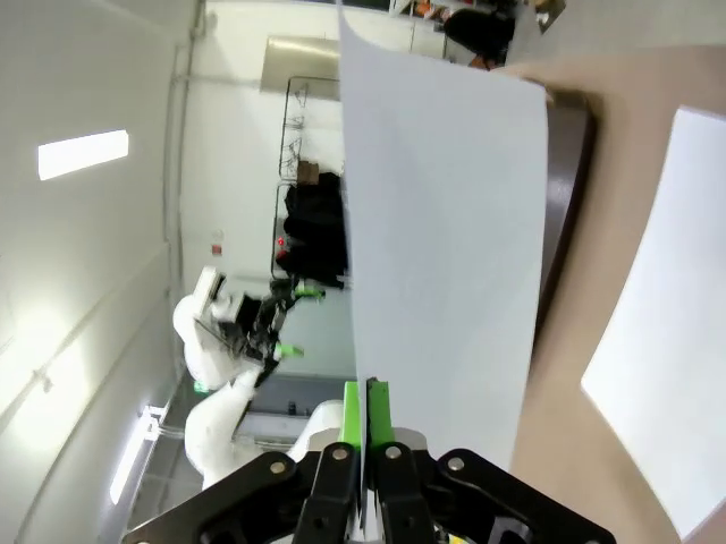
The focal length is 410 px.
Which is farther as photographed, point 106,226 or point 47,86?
point 106,226

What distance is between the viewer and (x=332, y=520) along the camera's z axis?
0.243 ft

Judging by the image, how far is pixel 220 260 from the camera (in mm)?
4409

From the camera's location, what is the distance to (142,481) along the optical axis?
296.6 cm

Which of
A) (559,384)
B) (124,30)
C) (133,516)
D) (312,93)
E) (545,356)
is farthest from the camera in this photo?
(312,93)

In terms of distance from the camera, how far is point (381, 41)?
357.5 cm

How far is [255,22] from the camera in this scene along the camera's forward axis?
11.116 feet

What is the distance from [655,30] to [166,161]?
13.240 feet

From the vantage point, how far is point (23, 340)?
1.664m

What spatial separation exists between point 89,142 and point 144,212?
1.186m

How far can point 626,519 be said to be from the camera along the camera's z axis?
10.88 inches

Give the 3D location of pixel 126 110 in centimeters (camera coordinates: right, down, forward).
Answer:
(-188.4, -137.0, 262.9)

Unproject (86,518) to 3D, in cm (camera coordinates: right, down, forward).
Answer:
(-202.7, 170.1, 210.9)

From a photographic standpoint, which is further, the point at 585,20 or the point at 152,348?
the point at 152,348

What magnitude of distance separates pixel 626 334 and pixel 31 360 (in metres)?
2.590

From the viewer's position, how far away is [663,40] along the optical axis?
1006mm

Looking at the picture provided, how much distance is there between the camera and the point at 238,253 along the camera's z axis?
4390 mm

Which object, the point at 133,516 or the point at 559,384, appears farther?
the point at 133,516

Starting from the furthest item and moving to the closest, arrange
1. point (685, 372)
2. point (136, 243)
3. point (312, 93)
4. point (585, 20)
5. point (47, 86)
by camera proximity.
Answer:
point (312, 93) → point (136, 243) → point (47, 86) → point (585, 20) → point (685, 372)

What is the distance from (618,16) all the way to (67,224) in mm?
3201

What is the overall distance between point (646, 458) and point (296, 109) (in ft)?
13.456

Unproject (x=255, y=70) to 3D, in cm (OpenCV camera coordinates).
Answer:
(-109.7, -212.9, 359.4)

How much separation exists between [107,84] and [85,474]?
2.797m
